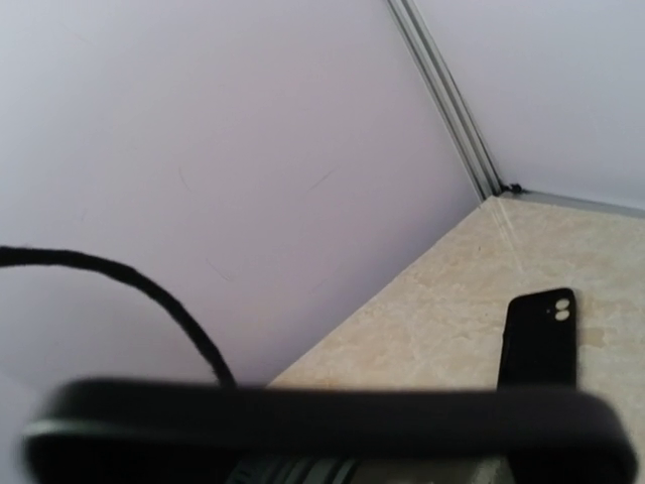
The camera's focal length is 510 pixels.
- Guess how far the spot at pixel [61, 247] is from the lens.
a: 30.3 centimeters
b: 15.1 centimeters
c: 122.3 centimeters
d: 60.9 centimeters
- d
- How far does the camera sit from the spot at pixel [565, 221]?
a: 30.4 centimeters
b: 64.8 centimeters
c: 293.9 centimeters
d: 138.0 centimeters
- b
- How far does the spot at pixel [478, 254] lie from the point of view of this shot?
a: 69.8 centimeters
b: 117.3 centimeters
- a
- From this vantage point, how far off is the spot at pixel [138, 283]?
a: 102.3 centimeters
b: 159.2 centimeters
c: 65.8 centimeters
- c
- I'd like the distance from the camera to the spot at pixel [241, 57].
a: 138.0 centimeters
b: 66.1 centimeters
c: 288.0 centimeters
d: 601.0 centimeters
- b
- how about the spot at pixel [569, 171], is it farther than 200 centimeters from the camera
a: Yes
b: No
- b
- From the spot at pixel [241, 57], how far is the spot at pixel [569, 171]?
a: 48.5 centimeters
b: 103.3 centimeters
- a
